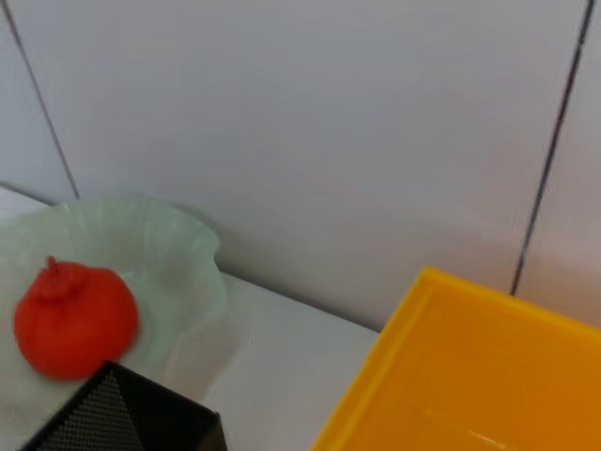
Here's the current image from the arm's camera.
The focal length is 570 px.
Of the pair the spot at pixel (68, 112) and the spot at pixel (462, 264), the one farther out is the spot at pixel (68, 112).
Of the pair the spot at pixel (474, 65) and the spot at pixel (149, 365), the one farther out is the spot at pixel (149, 365).
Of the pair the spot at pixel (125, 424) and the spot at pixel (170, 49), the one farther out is the spot at pixel (170, 49).
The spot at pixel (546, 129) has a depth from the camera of 291 mm.
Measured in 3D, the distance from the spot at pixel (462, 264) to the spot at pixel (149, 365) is 233 mm.
